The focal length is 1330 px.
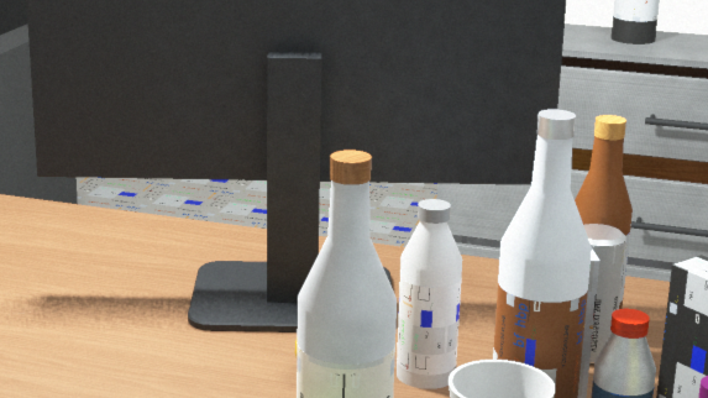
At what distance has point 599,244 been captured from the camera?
1287 millimetres

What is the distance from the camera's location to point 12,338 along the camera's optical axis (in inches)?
53.35

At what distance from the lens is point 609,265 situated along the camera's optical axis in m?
1.294

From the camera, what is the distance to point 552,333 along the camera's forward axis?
1.121 metres

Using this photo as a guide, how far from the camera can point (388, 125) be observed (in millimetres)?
1393

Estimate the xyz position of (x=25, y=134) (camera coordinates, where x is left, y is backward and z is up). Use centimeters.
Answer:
(59.3, -238.4, 11.7)

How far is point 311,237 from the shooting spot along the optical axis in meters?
1.407

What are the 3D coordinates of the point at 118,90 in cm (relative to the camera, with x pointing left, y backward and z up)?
(24.5, -137.5, 11.2)

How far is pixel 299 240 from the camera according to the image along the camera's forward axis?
55.40 inches

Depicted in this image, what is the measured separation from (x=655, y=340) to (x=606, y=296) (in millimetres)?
122

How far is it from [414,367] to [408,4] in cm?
36.6

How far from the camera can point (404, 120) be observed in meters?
1.392
